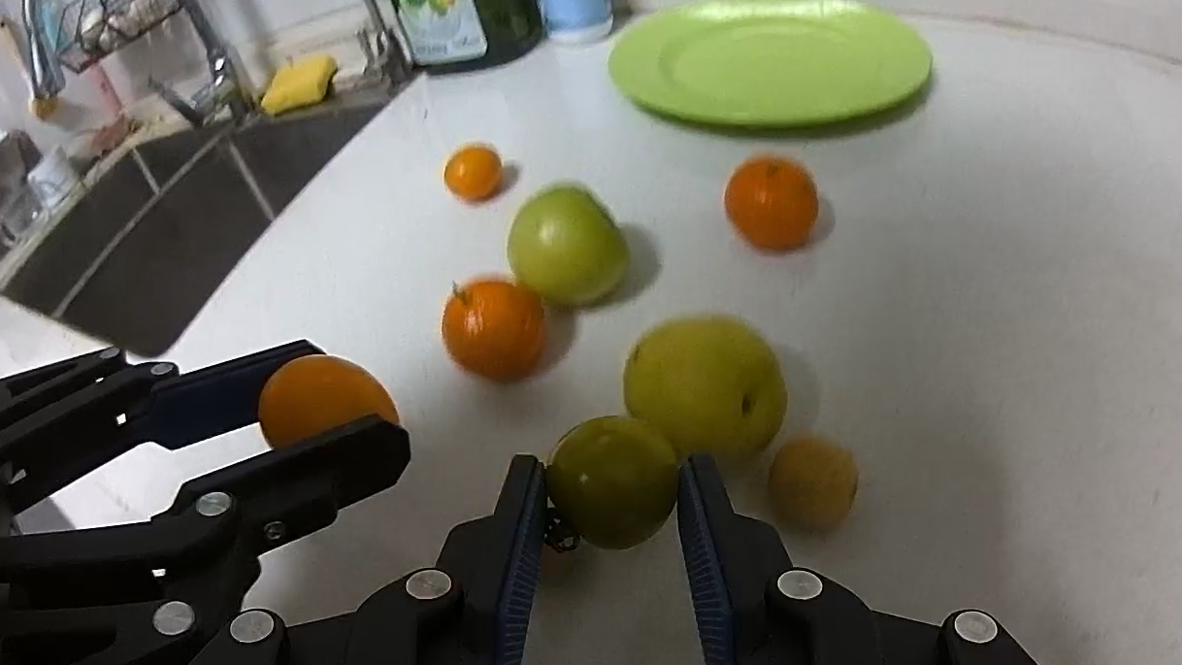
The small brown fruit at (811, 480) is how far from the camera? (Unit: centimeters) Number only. 16.1
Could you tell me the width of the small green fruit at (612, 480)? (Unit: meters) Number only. 0.027
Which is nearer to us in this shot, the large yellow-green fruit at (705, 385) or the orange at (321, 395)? orange
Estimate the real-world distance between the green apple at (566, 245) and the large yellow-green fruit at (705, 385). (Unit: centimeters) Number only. 9.1
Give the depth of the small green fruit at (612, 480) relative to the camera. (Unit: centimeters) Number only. 11.4
